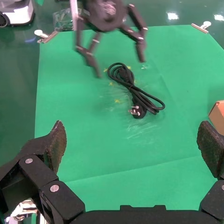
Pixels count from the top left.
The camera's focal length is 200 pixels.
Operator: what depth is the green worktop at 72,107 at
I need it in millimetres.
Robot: around 471 mm
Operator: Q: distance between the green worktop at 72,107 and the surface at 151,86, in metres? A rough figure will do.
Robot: around 0.21 m
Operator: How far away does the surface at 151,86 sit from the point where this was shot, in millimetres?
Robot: around 529 mm
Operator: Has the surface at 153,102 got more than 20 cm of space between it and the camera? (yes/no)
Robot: yes
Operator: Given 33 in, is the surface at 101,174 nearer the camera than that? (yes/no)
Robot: yes
